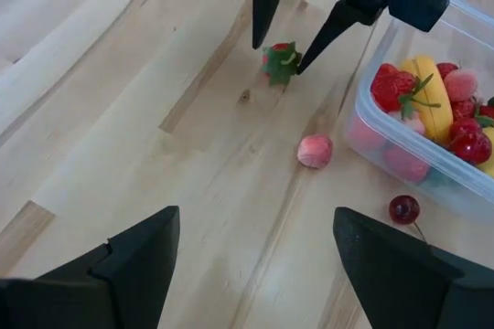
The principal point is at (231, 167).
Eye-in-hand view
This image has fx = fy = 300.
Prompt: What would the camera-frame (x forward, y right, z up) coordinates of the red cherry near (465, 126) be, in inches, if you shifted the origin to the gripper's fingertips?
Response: 5.0, 7.0, 2.1

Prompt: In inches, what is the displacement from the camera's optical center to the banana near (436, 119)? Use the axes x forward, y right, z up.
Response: 9.8, 6.8, 1.6

